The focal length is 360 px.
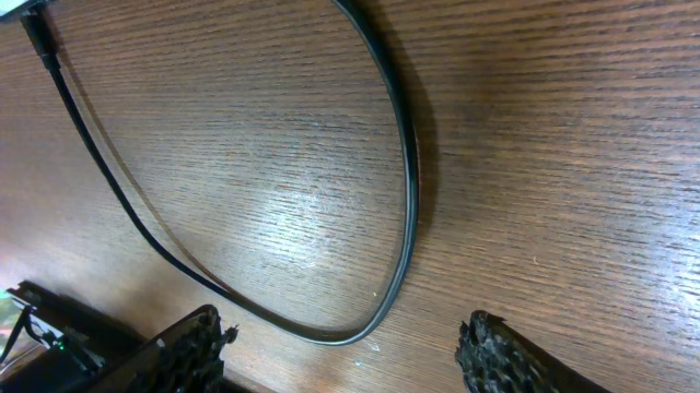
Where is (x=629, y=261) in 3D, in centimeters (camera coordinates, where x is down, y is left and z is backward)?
(1.8, -7.7, -9.6)

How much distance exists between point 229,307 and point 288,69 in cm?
15.9

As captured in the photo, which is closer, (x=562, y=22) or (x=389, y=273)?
(x=562, y=22)

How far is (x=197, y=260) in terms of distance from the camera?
0.214 metres

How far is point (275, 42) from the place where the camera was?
12.0 cm

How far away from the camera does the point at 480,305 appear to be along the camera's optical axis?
0.415 feet

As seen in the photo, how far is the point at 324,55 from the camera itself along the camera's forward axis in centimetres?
11.3

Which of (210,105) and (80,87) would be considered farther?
(80,87)

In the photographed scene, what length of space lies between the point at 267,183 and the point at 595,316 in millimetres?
126

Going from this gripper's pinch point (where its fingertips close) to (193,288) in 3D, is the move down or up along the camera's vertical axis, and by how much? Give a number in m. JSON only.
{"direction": "down", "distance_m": 0.027}

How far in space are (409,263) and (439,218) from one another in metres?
0.024

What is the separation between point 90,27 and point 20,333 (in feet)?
1.430

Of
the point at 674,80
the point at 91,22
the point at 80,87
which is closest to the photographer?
the point at 674,80

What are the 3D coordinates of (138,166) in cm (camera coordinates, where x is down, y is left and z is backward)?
(-1.6, 11.8, -19.9)

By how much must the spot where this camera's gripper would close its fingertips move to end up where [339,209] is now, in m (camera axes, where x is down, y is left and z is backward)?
(-0.030, 0.003, -0.044)

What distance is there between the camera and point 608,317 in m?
0.106

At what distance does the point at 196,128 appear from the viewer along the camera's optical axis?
0.160 metres

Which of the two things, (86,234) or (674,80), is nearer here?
(674,80)

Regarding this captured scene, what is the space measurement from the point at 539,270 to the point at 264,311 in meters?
0.147

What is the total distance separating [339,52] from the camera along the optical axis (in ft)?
0.362

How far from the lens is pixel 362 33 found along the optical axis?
0.332ft

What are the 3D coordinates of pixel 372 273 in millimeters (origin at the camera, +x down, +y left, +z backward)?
(32, -10, -146)

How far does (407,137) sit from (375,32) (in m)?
0.032

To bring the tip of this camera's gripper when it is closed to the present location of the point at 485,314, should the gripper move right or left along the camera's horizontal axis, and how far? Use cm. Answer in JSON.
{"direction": "right", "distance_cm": 3.4}

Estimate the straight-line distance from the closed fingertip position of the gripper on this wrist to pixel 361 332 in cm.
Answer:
7.5

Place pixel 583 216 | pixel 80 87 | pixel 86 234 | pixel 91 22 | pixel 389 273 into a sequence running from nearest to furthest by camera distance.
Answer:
pixel 583 216 < pixel 389 273 < pixel 91 22 < pixel 80 87 < pixel 86 234

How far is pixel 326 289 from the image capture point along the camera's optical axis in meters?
0.165
